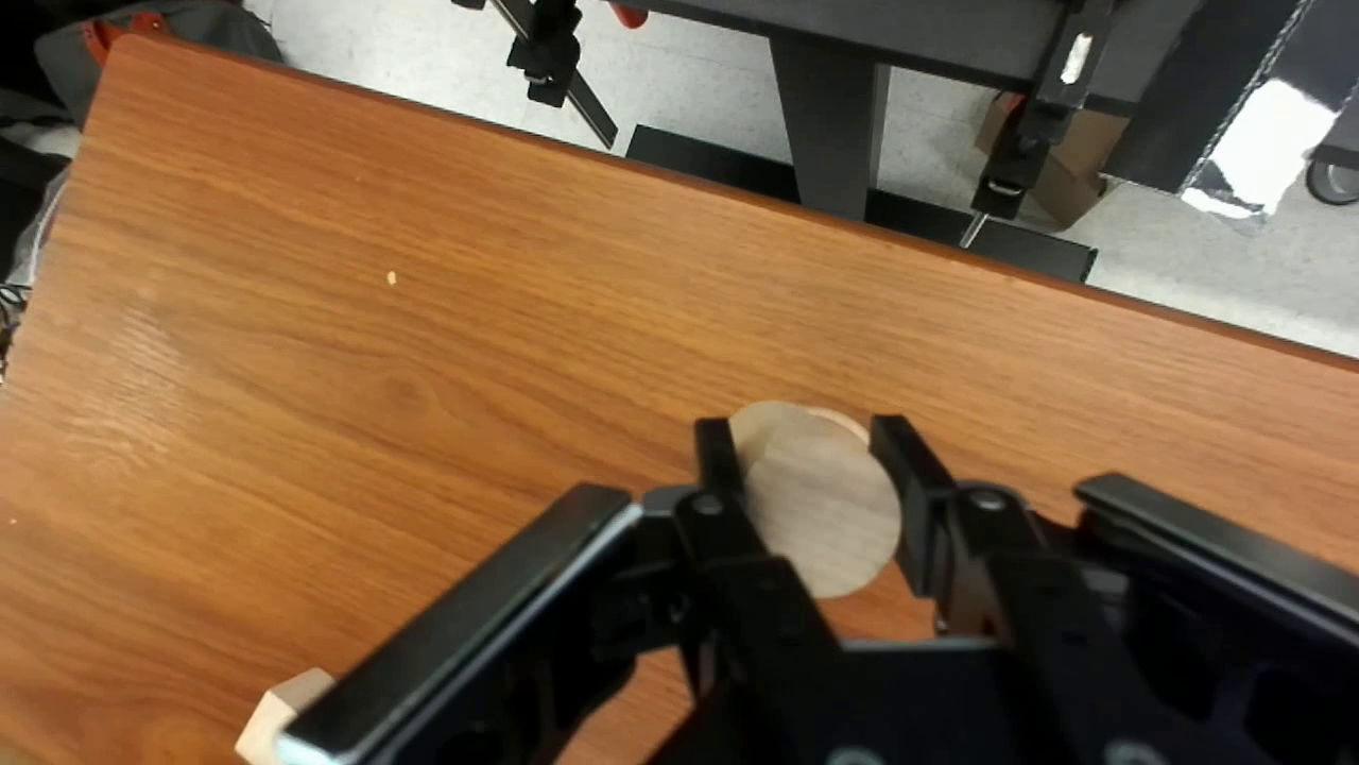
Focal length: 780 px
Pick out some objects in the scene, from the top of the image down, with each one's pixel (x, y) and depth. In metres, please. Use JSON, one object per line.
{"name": "black clamp", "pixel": [549, 56], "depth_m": 0.441}
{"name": "black metal frame", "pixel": [833, 99], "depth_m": 0.612}
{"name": "black clamp", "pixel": [1018, 155], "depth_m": 0.365}
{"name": "cardboard box", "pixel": [1070, 183], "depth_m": 0.891}

